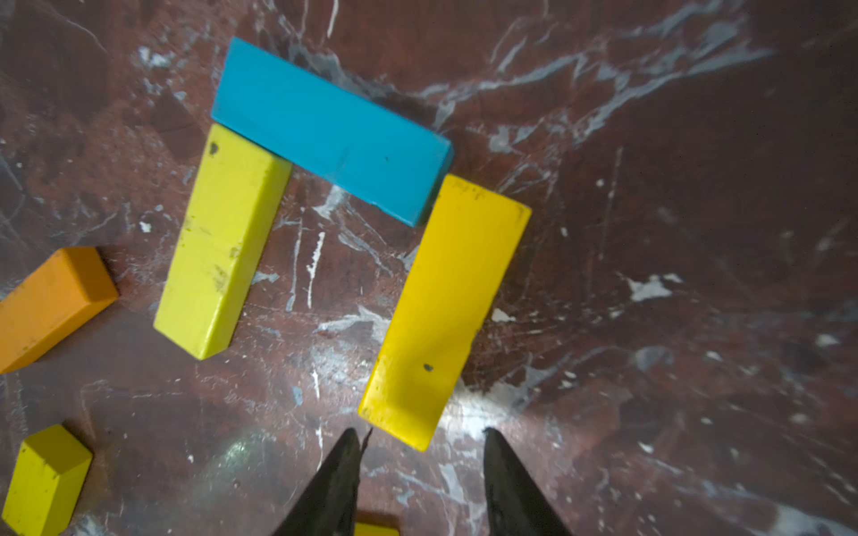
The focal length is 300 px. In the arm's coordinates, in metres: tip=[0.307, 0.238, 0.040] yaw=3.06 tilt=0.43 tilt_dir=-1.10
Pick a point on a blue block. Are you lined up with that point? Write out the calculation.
Blue block: pixel (332, 130)
Spot straight below the gripper: (430, 413)
Offset right in the picture ≈ -0.036 m
Offset up in the picture ≈ 0.094 m
Picture right, in the arm's axes = (cos(yaw), sin(yaw)) = (cos(3.06), sin(3.06)) = (-0.997, 0.082)
Picture up, in the arm's axes = (-sin(yaw), cos(yaw)) = (-0.082, -0.997)
Move = offset right × picture right + offset up × picture up = -0.036 × (-0.997, 0.082) + 0.094 × (-0.082, -0.997) = (0.028, -0.097) m
Target = tip + move = (0.307, 0.238) + (0.028, -0.097) = (0.335, 0.141) m
Distance to move = √(0.028² + (-0.097)²) = 0.101 m
Lined up (within 0.02 m)? 0.101 ≥ 0.02, so no
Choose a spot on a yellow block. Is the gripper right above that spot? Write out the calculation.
Yellow block: pixel (222, 241)
Spot straight below the gripper: (430, 413)
Offset right in the picture ≈ -0.086 m
Offset up in the picture ≈ 0.057 m
Picture right, in the arm's axes = (cos(yaw), sin(yaw)) = (cos(3.06), sin(3.06)) = (-0.997, 0.082)
Picture up, in the arm's axes = (-sin(yaw), cos(yaw)) = (-0.082, -0.997)
Move = offset right × picture right + offset up × picture up = -0.086 × (-0.997, 0.082) + 0.057 × (-0.082, -0.997) = (0.081, -0.064) m
Target = tip + move = (0.307, 0.238) + (0.081, -0.064) = (0.388, 0.174) m
Distance to move = √(0.081² + (-0.064)²) = 0.103 m
Lined up (within 0.02 m)? 0.103 ≥ 0.02, so no
